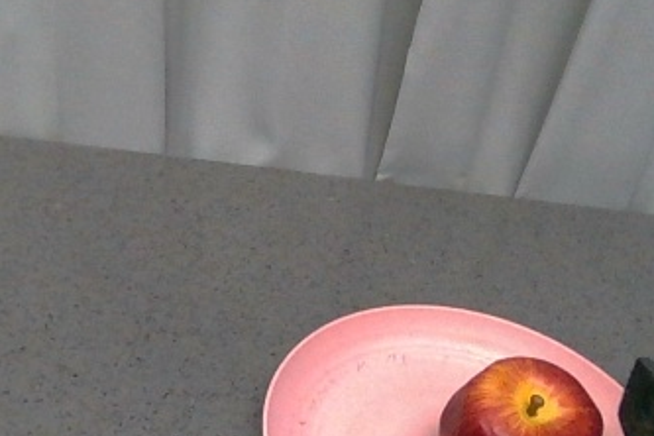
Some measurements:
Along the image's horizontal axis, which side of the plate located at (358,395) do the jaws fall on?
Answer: left
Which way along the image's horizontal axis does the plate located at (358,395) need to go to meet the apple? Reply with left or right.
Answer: right
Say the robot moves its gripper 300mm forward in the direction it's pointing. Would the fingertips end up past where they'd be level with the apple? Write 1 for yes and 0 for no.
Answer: 1
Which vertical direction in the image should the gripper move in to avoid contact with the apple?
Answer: up
